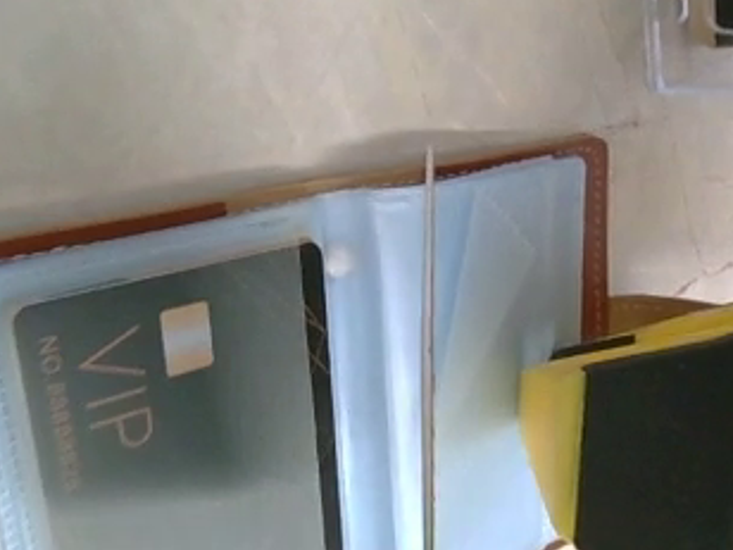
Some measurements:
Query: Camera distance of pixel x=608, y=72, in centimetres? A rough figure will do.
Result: approx. 22 cm
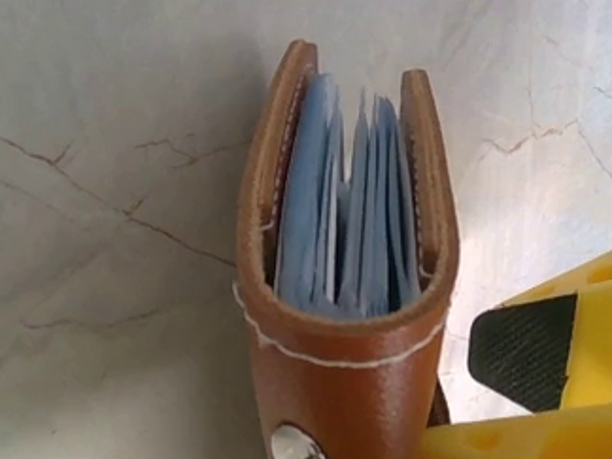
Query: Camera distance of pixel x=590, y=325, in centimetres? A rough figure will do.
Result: approx. 14 cm
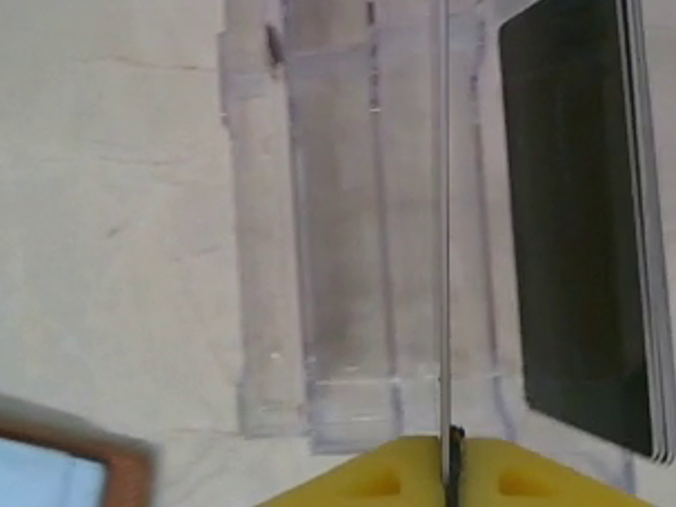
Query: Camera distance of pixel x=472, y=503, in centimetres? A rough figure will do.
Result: approx. 8 cm
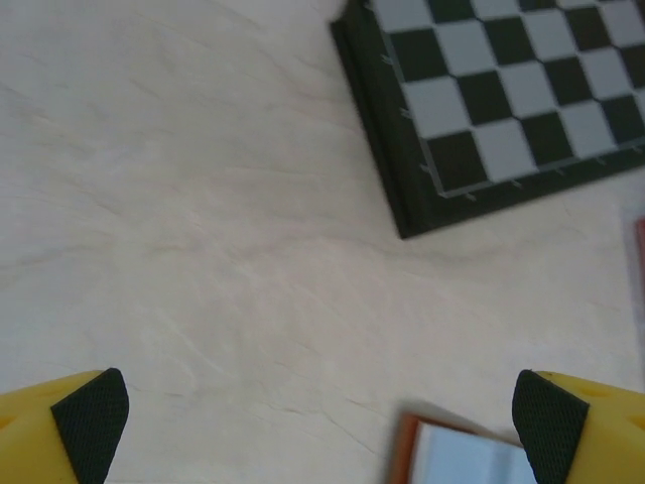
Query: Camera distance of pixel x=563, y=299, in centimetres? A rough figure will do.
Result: approx. 31 cm
